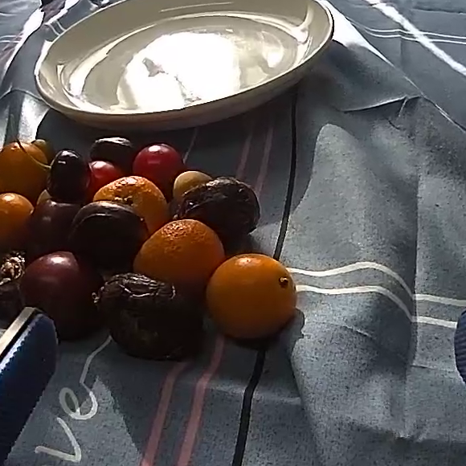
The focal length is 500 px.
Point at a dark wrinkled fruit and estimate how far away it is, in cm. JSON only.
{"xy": [157, 322], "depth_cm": 19.3}
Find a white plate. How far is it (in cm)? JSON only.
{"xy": [202, 51], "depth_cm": 43.3}
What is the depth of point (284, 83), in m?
0.34
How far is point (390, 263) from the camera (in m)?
0.22
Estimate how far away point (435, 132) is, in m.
0.30
